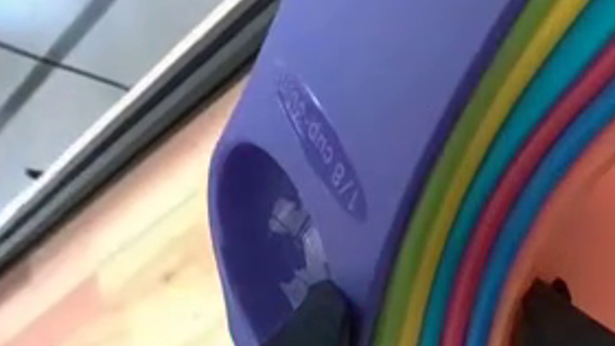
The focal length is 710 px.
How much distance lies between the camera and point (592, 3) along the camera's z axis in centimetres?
7.3

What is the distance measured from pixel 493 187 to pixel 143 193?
0.33 m

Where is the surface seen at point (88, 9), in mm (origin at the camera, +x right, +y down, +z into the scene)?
(-603, -453, 2056)

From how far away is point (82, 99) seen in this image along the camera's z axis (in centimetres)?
209.9

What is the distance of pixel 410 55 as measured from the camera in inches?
3.39

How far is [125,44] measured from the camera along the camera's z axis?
191.6cm

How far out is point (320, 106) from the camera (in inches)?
3.97

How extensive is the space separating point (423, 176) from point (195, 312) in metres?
0.30

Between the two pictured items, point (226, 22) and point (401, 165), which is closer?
point (401, 165)

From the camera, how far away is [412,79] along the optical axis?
86 millimetres

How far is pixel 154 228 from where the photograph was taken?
39.4cm

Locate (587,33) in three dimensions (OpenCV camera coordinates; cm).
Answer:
(3.0, -1.5, 7.5)

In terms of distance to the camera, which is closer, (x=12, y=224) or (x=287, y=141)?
(x=287, y=141)

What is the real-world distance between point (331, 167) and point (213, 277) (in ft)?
0.88

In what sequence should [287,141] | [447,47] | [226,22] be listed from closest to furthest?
[447,47], [287,141], [226,22]

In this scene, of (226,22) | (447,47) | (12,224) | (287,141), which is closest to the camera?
(447,47)

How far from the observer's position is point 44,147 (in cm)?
225.2

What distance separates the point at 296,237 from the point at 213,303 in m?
0.23

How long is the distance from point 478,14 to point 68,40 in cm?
220.5

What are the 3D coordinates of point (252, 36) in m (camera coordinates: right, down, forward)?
(-0.023, -0.061, 0.323)

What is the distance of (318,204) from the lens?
103 millimetres

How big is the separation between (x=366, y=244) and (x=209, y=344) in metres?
0.28
